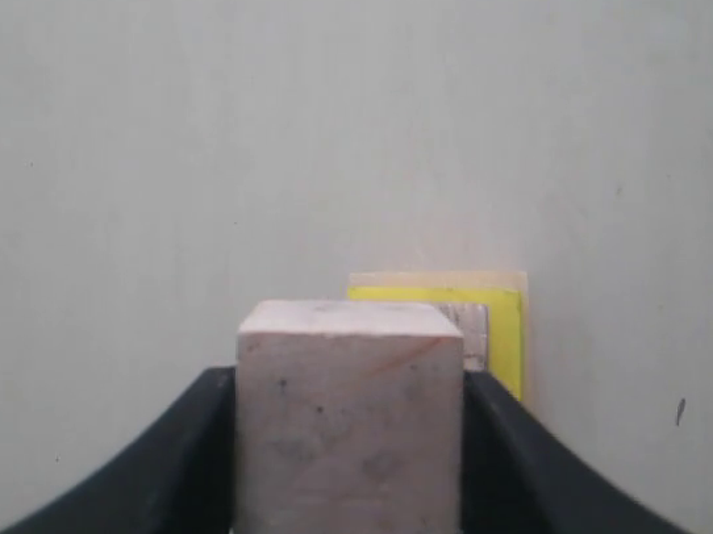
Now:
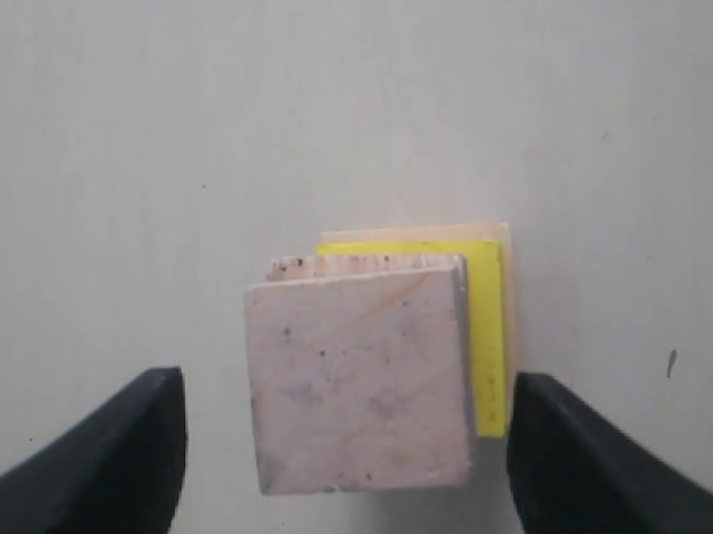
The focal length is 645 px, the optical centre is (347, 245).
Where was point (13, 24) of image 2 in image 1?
[63, 65]
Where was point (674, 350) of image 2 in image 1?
[683, 398]
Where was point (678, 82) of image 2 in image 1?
[689, 143]
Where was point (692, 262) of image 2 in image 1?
[701, 315]
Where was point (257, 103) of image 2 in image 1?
[289, 147]
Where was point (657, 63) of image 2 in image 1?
[669, 125]
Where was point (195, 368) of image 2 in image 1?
hidden
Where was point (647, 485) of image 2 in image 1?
on the gripper
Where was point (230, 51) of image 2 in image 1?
[266, 99]
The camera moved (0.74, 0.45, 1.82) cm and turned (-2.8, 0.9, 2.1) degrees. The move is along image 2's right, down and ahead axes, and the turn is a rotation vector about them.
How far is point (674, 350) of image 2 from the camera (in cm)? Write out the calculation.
Same point in image 1: (683, 398)
Lens distortion: small
Corrected for the turn = (683, 398) rotated by (2.8, -0.9, -2.1) degrees = (672, 352)
Shift in x = 672 - 674 = -2 px, too small to triangulate
Depth by eye ≈ 31.7 cm
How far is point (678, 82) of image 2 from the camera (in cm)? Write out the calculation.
Same point in image 1: (689, 143)
Lens distortion: small
Corrected for the turn = (689, 143) rotated by (2.8, -0.9, -2.1) degrees = (675, 99)
Shift in y = 99 - 82 = 17 px
Pixels from centre = 99 - 245 = -146 px
Depth = (focal length × move down - pixels from centre × move ahead) / shift = (645 × 0.45 - (-146) × 1.82) / 17 = (290.25 - (-265.72)) / 17 = 555.97 / 17 = 32.7 cm
